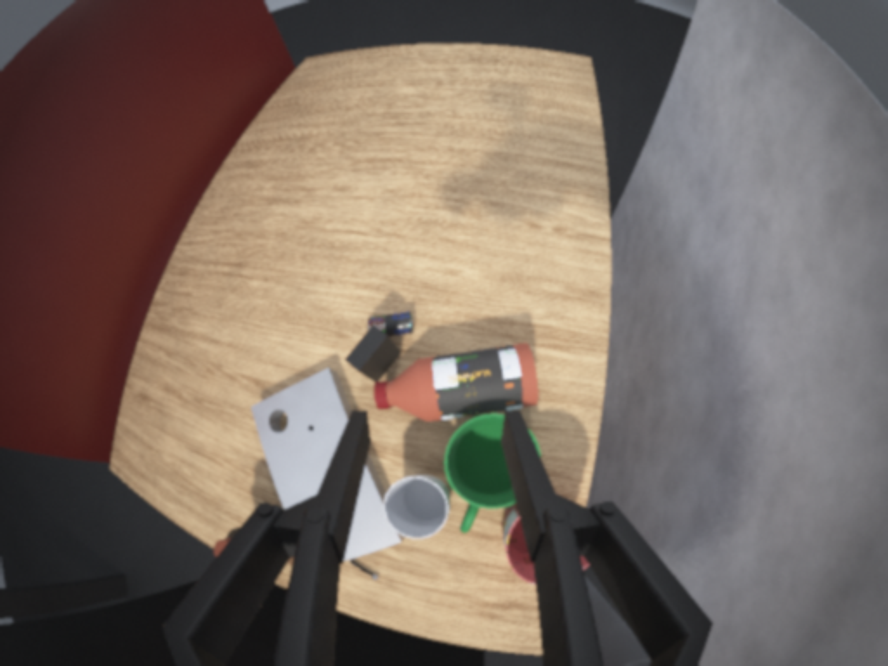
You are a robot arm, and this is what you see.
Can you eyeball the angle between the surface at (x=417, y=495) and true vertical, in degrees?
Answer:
89
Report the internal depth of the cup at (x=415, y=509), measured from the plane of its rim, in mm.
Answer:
62
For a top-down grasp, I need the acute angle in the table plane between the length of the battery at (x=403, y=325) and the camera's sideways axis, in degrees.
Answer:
6
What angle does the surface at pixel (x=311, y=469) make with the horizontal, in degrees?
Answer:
0
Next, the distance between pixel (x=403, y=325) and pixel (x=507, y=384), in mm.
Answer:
140
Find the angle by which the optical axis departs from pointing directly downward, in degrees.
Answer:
19
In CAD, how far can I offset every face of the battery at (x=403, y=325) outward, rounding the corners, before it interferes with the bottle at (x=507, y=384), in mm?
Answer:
42
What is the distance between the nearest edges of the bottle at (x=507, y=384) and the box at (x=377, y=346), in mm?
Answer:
10
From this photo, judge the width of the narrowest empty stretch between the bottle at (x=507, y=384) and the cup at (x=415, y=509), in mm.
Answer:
55
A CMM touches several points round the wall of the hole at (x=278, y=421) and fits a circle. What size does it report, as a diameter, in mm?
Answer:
29
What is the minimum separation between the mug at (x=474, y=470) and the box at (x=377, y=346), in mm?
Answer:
112
